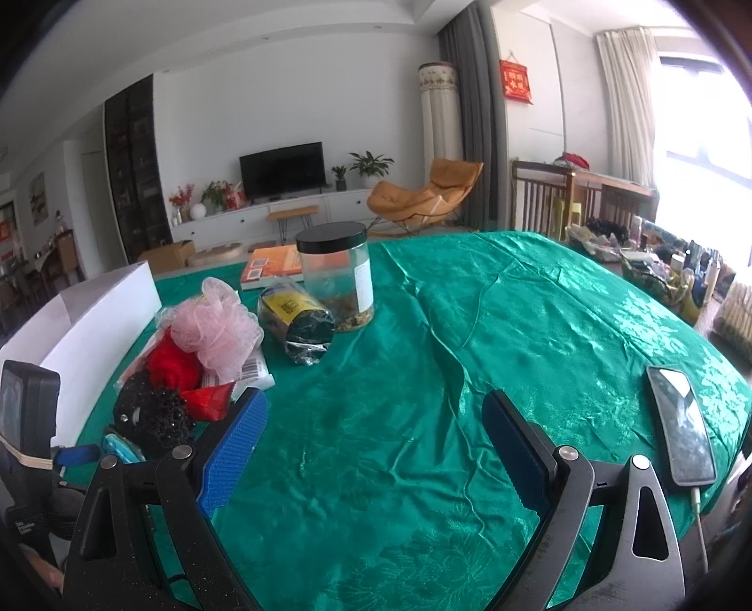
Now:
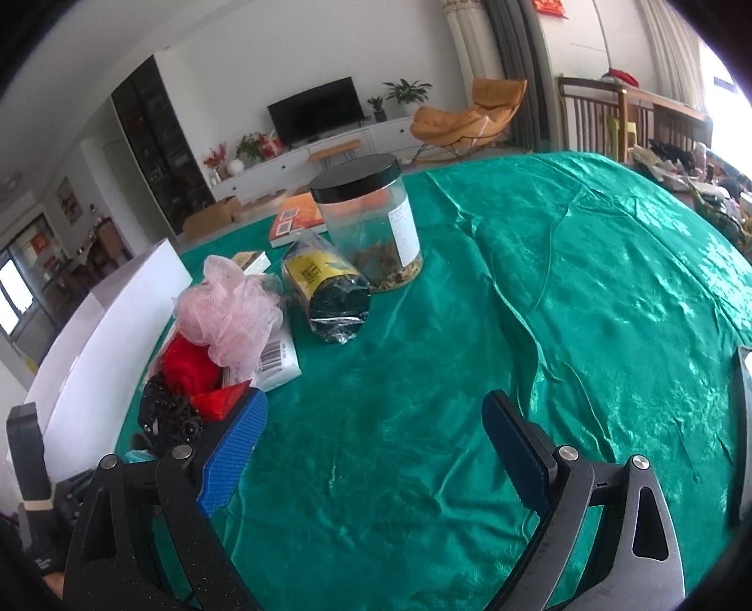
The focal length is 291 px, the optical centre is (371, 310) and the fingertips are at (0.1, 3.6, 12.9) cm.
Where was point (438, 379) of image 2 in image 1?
[386, 392]
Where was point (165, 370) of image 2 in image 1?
[151, 368]
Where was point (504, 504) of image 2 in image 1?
[445, 474]
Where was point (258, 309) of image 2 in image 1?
[246, 326]
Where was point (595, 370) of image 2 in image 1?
[512, 386]
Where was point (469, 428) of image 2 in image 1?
[413, 424]
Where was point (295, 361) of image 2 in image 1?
[269, 375]
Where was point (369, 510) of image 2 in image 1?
[336, 485]
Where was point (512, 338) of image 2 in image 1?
[444, 366]
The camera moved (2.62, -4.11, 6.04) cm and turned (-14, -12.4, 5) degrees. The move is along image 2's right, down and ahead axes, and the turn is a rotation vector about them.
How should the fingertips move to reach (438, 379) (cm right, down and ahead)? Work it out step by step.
Same point in image 1: (386, 392)
Lens distortion: small
Corrected for the turn = (386, 392) rotated by (14, 12.4, -5) degrees = (453, 316)
Shift in y = 316 − 379 = -63 px
Pixels from centre = 316 − 310 = 6 px
Depth = (focal length × move down − pixels from centre × move ahead) / shift = (291 × (-4.11) − 6 × 6.04) / (-63) = (-1196.01 − 36.24) / (-63) = -1232.25 / (-63) = 19.6 cm
Right of the camera ≈ 4.7 cm
Down from the camera ≈ 4.9 cm
Offset = (right, down, depth) − fingertips = (4.7, 4.9, 19.6) − (0.1, 3.6, 12.9) = (4.6, 1.3, 6.7) cm
Between the fingers? no
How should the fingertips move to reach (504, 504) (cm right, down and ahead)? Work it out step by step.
Same point in image 1: (445, 474)
Lens distortion: too large to triangulate
Estimated depth ≈ 12.1 cm
Right of the camera ≈ 7.3 cm
Down from the camera ≈ 10.6 cm
Offset = (right, down, depth) − fingertips = (7.3, 10.6, 12.1) − (0.1, 3.6, 12.9) = (7.2, 7.0, -0.8) cm
Between the fingers? no
